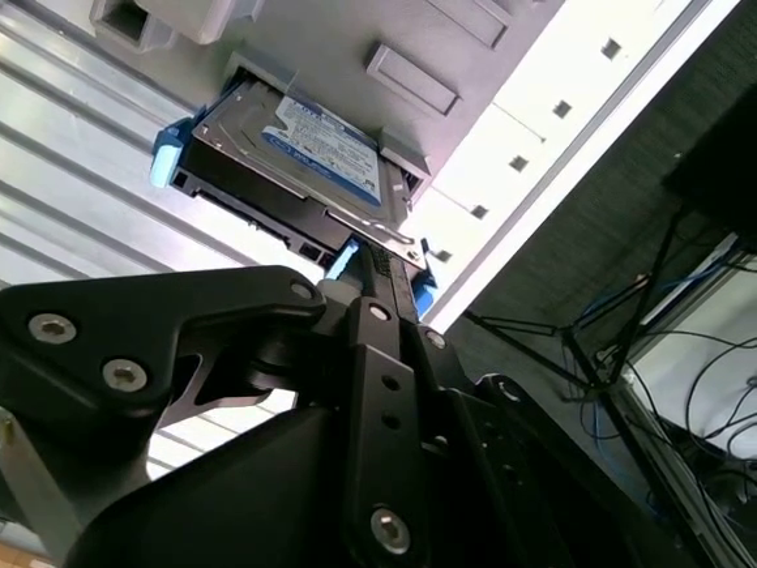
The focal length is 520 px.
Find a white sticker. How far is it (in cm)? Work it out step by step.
Pixel: (323, 142)
Edge pixels: (276, 114), (379, 176)
Size in pixels = √((379 − 276)² + (176 − 114)²) = 120 px
Actual size ≈ 5.8 cm
Depth = focal length × actual size / size in pixels = 520 × 5.8 / 120 = 25.1 cm
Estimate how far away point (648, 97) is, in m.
0.308
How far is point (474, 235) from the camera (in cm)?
36.2
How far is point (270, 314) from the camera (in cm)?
10.5
